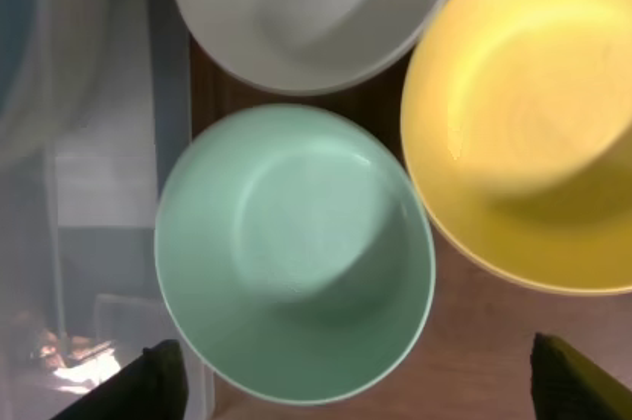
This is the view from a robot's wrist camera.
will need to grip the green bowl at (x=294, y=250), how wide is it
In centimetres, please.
12.0 cm.
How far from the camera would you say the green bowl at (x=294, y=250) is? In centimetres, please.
24.4 cm.
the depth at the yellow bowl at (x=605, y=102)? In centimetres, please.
20.1 cm.
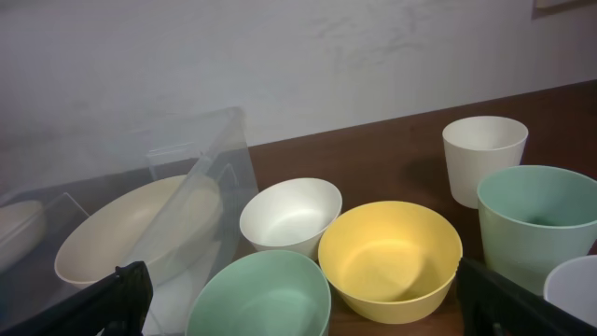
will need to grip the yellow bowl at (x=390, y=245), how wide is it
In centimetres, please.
11.7 cm.
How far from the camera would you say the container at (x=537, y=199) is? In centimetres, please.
25.5 cm.
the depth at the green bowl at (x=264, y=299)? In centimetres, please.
29.6 cm.
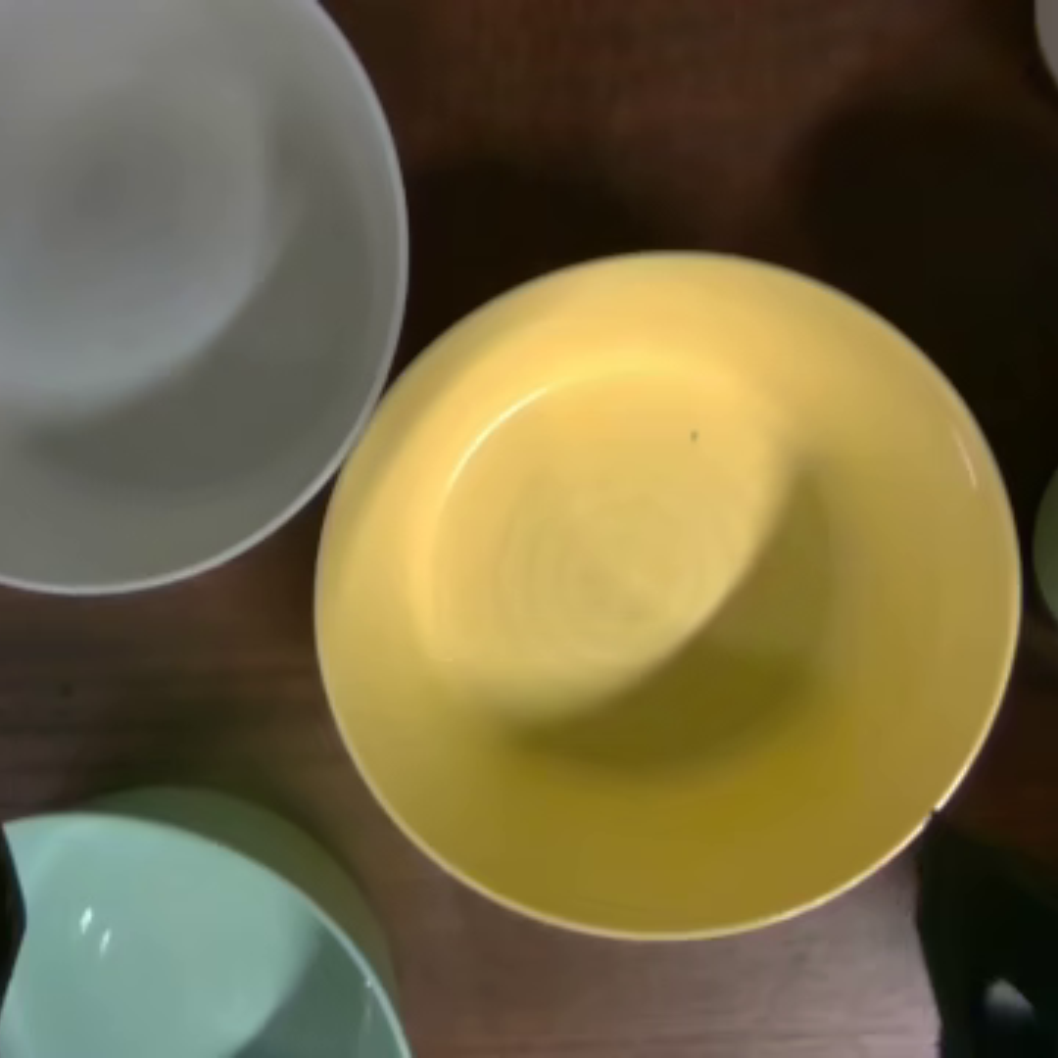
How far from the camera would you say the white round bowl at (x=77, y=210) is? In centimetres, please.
20.9 cm.
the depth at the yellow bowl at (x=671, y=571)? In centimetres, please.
20.8 cm.
